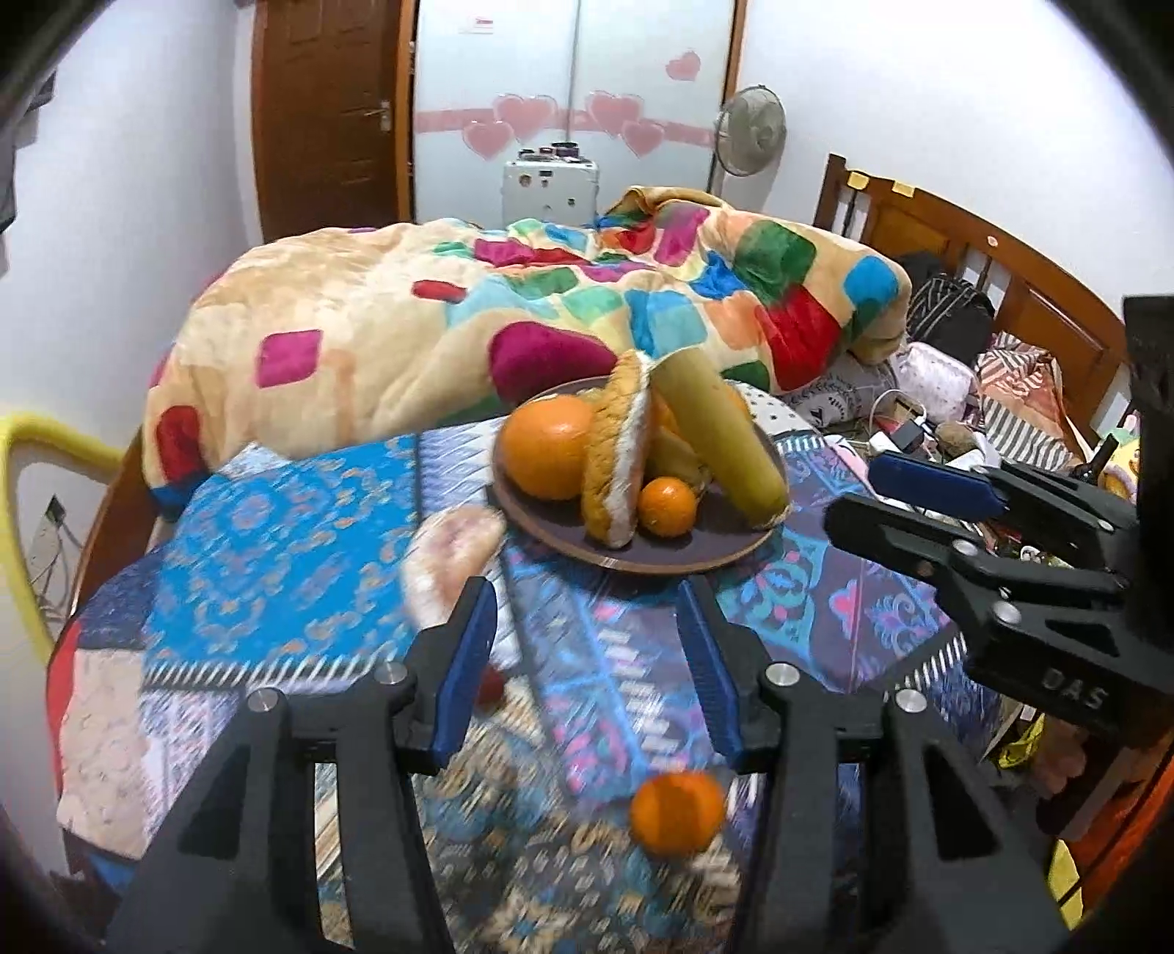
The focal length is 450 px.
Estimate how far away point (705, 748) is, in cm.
17.0
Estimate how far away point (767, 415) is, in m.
0.366
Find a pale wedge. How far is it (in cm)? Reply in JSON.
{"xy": [452, 558], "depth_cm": 22.8}
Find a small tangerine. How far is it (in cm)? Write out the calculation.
Pixel: (666, 507)
Endpoints: (663, 540), (671, 476)
Span in pixels = sqrt((671 - 663)**2 + (540 - 476)**2) = 64 px
True span ~ 3.5 cm
Distance = focal length * true span / span in pixels = 450 * 3.5 / 64 = 24.6 cm
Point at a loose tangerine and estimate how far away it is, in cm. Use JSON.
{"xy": [677, 813], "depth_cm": 12.7}
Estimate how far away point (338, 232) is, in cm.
76.6
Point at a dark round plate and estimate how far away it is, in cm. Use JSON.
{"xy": [683, 555], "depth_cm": 24.2}
